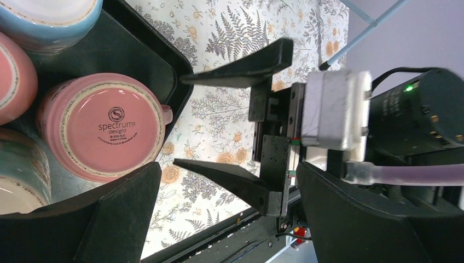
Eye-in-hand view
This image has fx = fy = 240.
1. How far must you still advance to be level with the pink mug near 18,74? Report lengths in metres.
0.044 metres
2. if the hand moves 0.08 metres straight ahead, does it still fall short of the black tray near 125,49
Yes
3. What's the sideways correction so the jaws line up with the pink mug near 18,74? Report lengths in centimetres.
Left by 13.6 centimetres
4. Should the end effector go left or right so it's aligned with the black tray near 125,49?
Left
